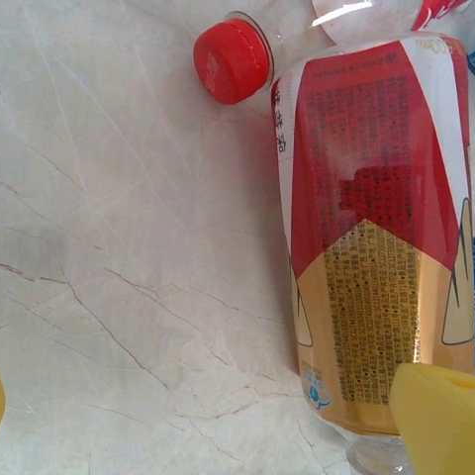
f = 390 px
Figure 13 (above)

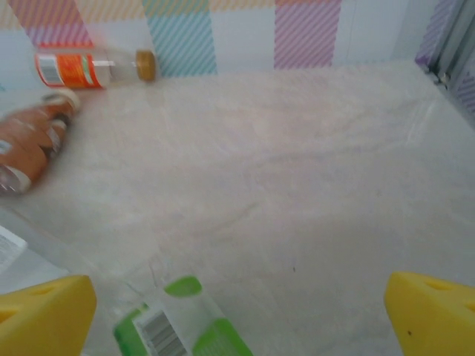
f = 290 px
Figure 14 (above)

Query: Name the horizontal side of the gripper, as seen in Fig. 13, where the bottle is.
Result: right
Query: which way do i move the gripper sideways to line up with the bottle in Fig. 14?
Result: left
